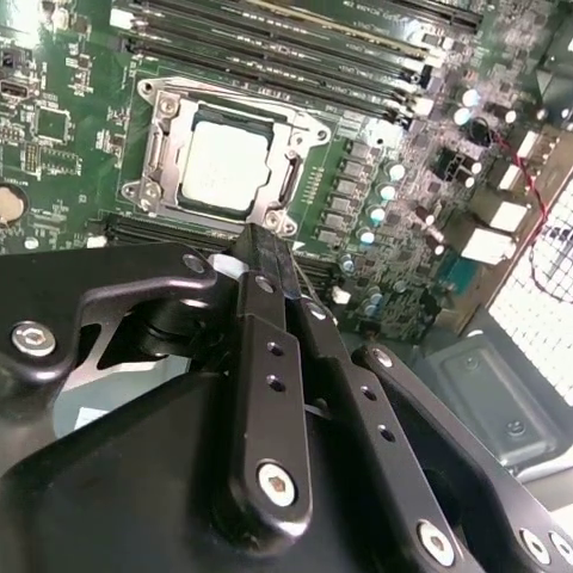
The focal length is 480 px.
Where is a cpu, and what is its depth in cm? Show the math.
Location: (225, 167)
Opposite edges: (188, 156), (266, 178)
Apparent span = sqrt((266 - 188)**2 + (178 - 156)**2) = 81 px
Actual span ~ 4.3 cm
Depth = focal length * actual span / apparent span = 480 * 4.3 / 81 = 25.5 cm
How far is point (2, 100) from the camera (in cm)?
24.0
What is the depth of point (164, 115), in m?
0.240
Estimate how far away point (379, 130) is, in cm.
25.0
